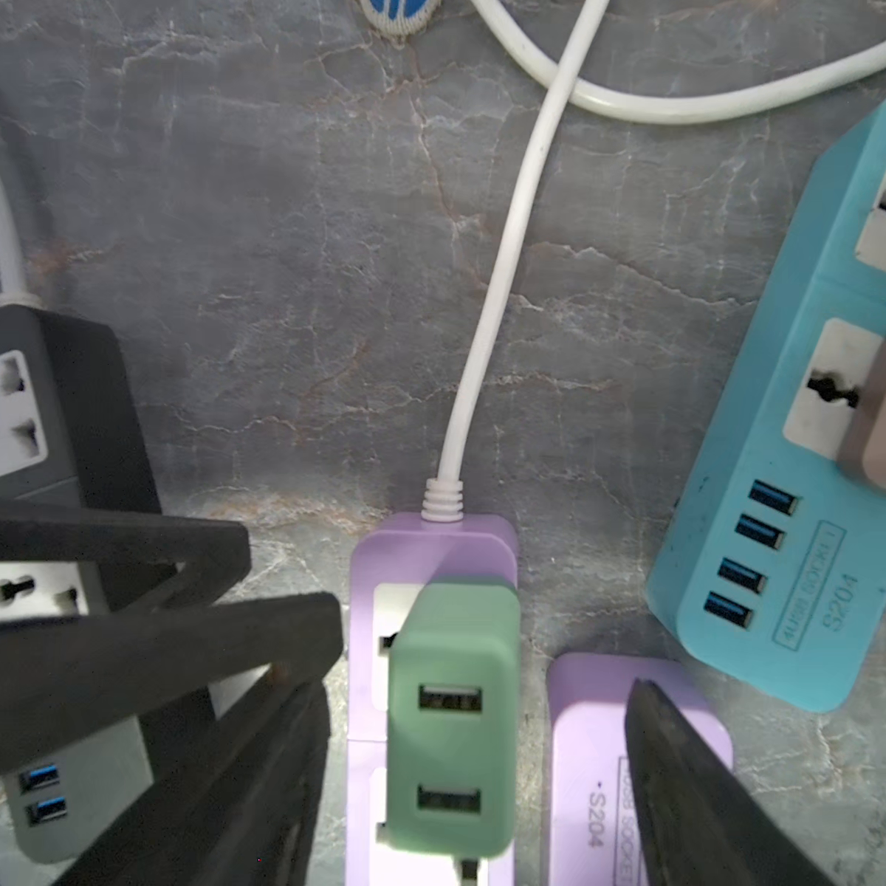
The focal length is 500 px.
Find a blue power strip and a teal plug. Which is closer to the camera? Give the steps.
Blue power strip: pixel (780, 558), depth ~ 13.6 cm
Teal plug: pixel (450, 804), depth ~ 9.8 cm
Compare the depths: 9.8 < 13.6
Closer: teal plug
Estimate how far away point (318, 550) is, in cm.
17.8
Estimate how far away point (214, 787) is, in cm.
6.7
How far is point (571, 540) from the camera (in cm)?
17.1
